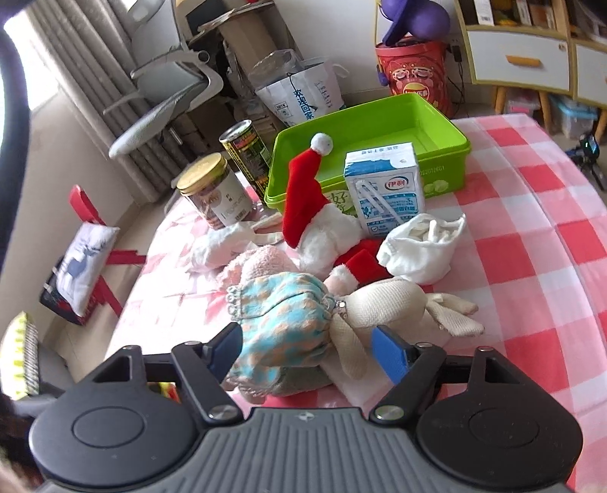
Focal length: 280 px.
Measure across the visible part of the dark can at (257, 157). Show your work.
Physical span ≈ 4.8 cm
Edges: (240, 170), (268, 150)
Span in pixels = sqrt((268 - 240)^2 + (170 - 150)^2) = 34 px
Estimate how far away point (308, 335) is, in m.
0.15
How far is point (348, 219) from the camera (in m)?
0.25
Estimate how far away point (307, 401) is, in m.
0.22
